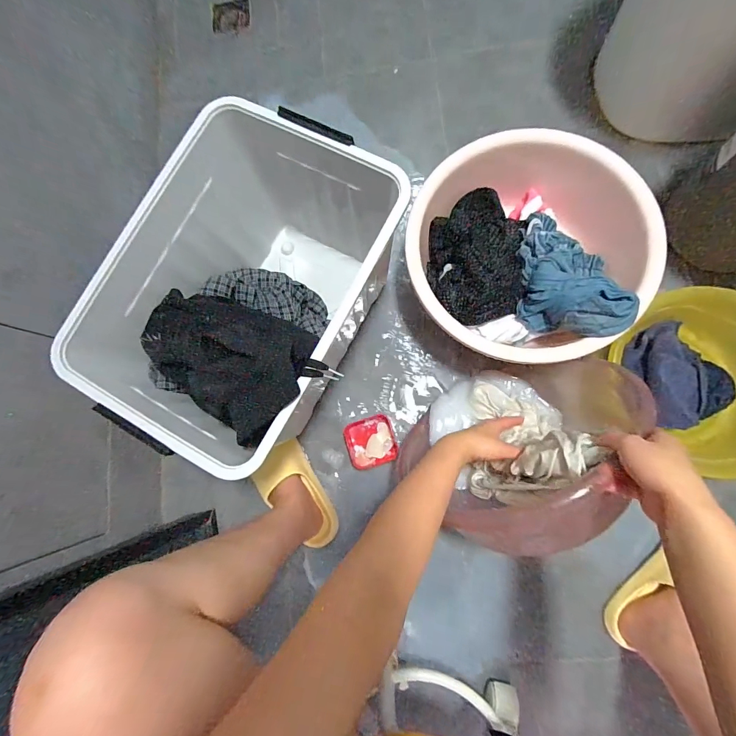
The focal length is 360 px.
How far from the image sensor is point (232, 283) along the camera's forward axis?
62.2cm

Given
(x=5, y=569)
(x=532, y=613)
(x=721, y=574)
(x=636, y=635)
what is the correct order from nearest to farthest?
(x=721, y=574)
(x=5, y=569)
(x=636, y=635)
(x=532, y=613)

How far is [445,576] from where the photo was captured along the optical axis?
0.67m

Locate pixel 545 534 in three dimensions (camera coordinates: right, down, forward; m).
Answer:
(0.234, 0.219, 0.481)

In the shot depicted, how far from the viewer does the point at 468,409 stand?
2.171 feet

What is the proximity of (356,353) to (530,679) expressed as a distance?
63.1cm

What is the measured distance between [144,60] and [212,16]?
0.672 feet

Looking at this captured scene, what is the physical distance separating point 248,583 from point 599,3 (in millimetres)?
1213

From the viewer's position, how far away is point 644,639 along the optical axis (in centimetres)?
55.4

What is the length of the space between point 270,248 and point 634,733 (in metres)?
1.03

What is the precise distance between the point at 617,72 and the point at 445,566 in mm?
1001

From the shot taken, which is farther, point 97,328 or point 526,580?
point 526,580

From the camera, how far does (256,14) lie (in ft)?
2.96

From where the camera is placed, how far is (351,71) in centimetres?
83.9

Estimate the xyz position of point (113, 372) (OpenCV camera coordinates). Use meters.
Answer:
(-0.385, 0.007, 0.551)

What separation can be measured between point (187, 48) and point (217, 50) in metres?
0.07

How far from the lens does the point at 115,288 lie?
507 mm

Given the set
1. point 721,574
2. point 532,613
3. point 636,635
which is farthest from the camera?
point 532,613

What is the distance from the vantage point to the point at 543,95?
79.6 centimetres

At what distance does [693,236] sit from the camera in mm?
705

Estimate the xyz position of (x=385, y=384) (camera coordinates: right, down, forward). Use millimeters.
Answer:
(36, 33, 726)

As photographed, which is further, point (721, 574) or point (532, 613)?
point (532, 613)

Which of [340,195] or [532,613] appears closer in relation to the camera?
[340,195]
